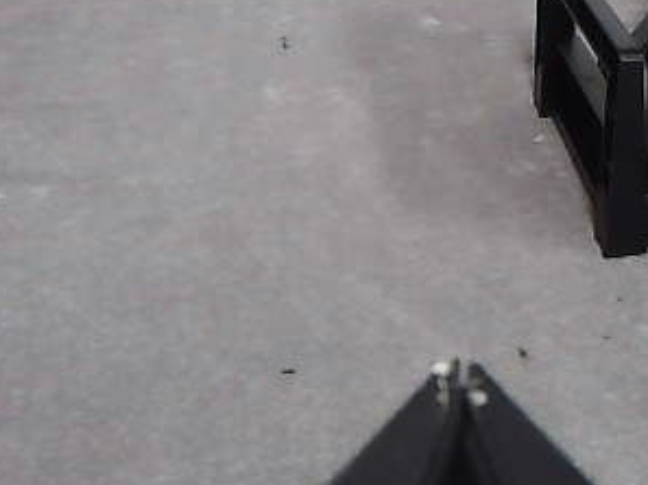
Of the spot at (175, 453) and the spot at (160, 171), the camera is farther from the spot at (160, 171).
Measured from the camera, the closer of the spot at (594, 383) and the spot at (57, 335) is the spot at (594, 383).
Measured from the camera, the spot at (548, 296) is 32.0 cm away.
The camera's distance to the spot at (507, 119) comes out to 41.7 cm.
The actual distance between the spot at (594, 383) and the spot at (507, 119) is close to 16.2 cm.
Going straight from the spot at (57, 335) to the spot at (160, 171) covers 9.6 cm.
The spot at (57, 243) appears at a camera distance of 37.1 cm.
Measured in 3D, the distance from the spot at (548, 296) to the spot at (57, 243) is 17.6 cm.
